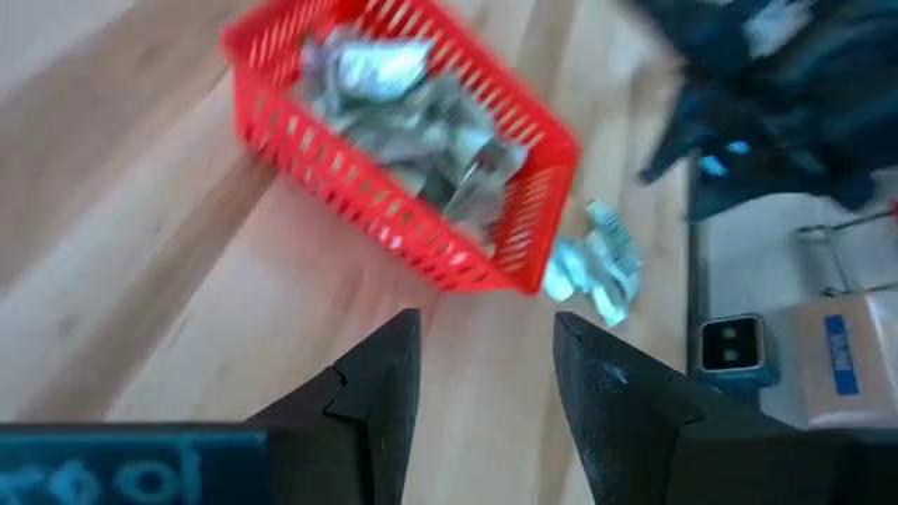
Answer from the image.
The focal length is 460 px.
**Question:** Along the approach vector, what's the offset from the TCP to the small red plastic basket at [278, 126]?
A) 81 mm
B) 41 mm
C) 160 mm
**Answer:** A) 81 mm

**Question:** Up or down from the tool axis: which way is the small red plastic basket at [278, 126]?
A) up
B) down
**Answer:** A) up

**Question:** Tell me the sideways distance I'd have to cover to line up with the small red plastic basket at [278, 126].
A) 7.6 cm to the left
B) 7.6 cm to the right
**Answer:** A) 7.6 cm to the left

